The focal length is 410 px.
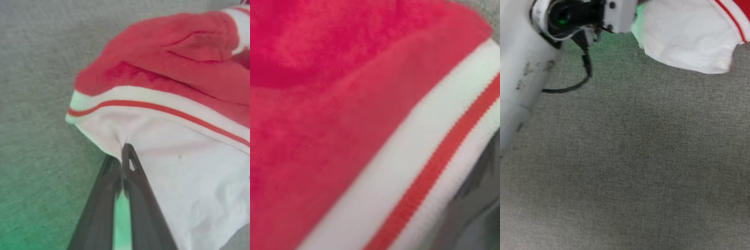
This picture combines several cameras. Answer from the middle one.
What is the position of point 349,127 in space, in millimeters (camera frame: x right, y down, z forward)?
(-5, 0, 96)

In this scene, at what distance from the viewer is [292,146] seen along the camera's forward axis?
0.098 meters

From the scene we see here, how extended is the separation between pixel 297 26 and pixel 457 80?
39mm

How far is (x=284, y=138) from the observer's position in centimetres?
9.9

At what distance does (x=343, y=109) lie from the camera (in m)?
0.097

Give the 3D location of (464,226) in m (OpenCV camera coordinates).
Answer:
(0.015, 0.017, 0.071)

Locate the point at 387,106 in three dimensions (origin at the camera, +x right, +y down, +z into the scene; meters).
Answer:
(0.003, -0.004, 0.095)

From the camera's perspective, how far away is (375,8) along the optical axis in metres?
0.100

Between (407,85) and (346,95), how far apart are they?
0.013 metres

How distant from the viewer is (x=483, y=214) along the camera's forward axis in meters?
0.073

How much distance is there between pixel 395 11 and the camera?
101mm

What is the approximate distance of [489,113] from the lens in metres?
0.090

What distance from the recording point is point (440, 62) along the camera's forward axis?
95 mm

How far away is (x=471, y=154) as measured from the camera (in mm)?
88

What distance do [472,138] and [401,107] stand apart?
0.017 metres
